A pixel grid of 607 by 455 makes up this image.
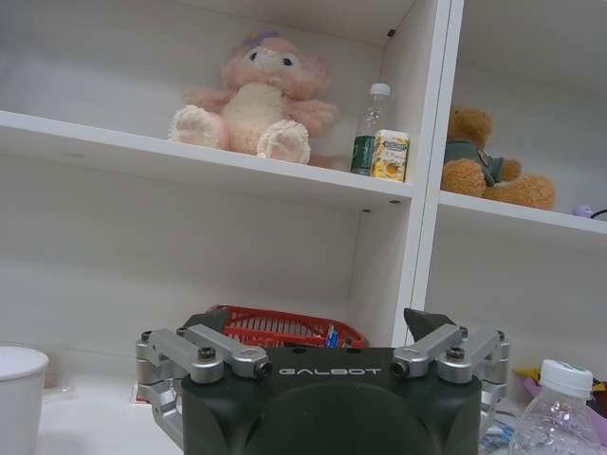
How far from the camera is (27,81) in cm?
66.7

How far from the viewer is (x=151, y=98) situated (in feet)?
2.270

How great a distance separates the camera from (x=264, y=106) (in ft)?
1.925

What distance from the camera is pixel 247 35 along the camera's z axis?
0.718 metres

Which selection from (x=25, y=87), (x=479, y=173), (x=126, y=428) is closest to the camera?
(x=126, y=428)

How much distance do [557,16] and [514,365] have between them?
652 millimetres

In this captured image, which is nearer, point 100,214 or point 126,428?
point 126,428

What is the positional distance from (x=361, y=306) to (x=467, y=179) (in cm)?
26.6

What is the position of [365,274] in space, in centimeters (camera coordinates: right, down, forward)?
(11.6, 7.6, 64.7)

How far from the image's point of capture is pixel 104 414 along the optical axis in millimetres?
458

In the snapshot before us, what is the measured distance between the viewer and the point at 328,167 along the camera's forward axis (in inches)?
26.23

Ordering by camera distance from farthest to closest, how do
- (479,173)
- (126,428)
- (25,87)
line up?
1. (25,87)
2. (479,173)
3. (126,428)

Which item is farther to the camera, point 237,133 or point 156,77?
point 156,77

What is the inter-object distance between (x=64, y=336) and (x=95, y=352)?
60 mm

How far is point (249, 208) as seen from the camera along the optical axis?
70.6cm

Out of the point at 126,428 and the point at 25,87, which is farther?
the point at 25,87

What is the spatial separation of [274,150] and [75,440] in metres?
0.406

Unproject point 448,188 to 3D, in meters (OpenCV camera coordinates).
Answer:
(0.214, -0.062, 0.532)

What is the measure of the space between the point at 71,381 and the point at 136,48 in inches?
22.89

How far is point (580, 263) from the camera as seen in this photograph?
0.794 m

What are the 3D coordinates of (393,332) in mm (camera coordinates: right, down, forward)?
(125, 135, 493)

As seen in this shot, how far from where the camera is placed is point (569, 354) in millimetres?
786

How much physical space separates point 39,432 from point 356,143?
0.559 metres
